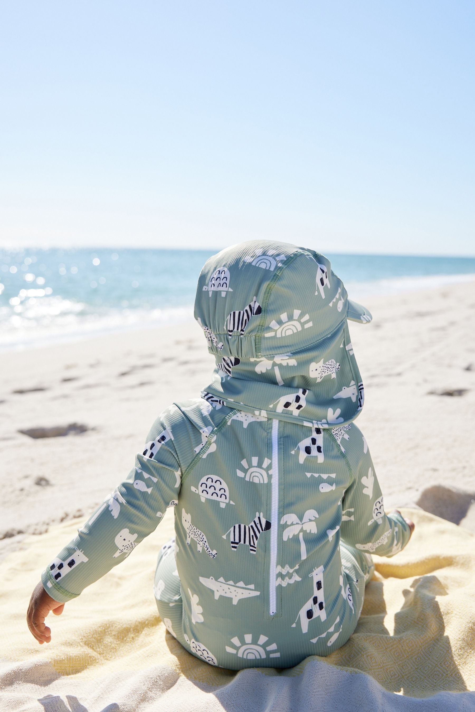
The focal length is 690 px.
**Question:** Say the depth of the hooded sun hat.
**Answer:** 713 millimeters

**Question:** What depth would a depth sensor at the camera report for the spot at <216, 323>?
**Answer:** 740 millimeters

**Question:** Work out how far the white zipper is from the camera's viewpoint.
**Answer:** 728 millimeters

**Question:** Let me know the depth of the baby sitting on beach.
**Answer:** 726 millimeters

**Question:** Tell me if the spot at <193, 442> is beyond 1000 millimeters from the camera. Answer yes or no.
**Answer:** no

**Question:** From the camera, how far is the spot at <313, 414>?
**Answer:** 738 millimeters

